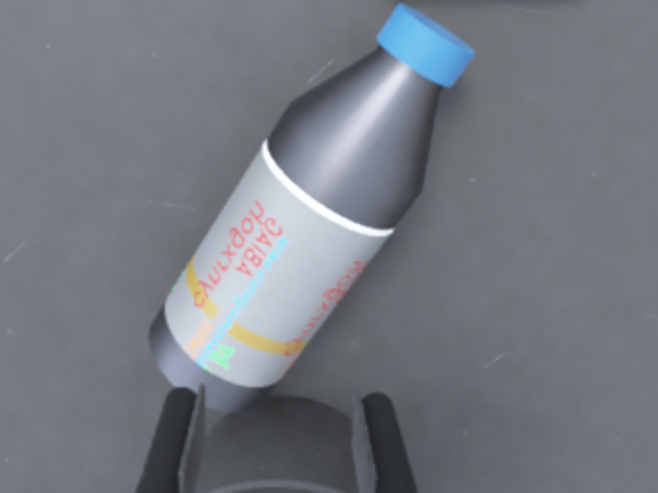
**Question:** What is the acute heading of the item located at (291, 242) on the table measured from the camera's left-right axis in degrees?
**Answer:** approximately 58°

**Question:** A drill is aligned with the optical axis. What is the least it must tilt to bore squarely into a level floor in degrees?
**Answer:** approximately 29°

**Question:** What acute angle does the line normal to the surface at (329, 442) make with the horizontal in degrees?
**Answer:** approximately 9°

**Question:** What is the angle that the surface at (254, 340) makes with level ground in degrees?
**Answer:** approximately 6°

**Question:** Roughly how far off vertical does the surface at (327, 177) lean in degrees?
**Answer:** approximately 72°

